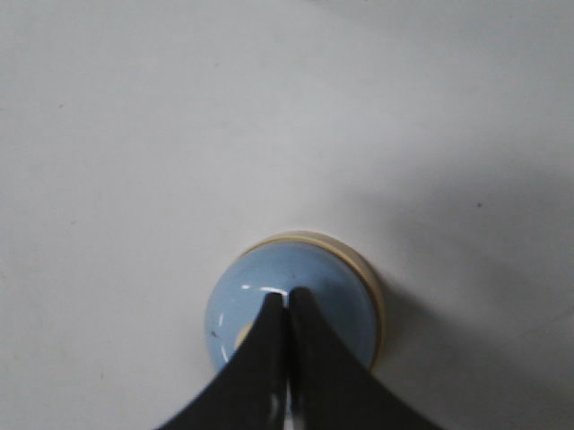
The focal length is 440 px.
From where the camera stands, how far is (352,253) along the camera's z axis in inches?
6.43

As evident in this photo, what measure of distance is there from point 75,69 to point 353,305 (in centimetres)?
15.6

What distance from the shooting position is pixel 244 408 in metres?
0.065

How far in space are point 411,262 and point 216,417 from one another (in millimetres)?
114

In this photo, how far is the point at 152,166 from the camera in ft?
0.616

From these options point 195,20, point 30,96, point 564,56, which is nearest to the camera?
point 564,56

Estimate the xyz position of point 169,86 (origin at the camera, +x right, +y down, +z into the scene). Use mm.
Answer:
(-48, -49, 185)

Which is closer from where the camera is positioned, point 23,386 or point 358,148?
point 358,148

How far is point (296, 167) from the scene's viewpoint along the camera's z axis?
0.565 ft

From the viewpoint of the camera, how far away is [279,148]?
0.174 meters

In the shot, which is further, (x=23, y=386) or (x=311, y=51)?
(x=23, y=386)

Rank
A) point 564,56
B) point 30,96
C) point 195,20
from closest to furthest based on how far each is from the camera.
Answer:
point 564,56 < point 195,20 < point 30,96

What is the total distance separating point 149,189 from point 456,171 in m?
0.122

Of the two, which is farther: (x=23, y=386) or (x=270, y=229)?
(x=23, y=386)

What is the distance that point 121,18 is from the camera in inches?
7.49

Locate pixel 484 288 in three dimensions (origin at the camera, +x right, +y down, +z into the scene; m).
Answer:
(0.070, 0.030, 0.156)

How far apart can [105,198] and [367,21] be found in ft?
0.426

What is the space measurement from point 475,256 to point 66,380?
18.1 cm

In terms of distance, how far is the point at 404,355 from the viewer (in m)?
0.163

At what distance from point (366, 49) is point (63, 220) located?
149mm

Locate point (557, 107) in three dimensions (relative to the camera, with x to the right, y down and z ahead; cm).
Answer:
(9.2, -3.3, 15.0)

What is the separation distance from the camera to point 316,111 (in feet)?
0.558

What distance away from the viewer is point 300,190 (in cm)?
17.2
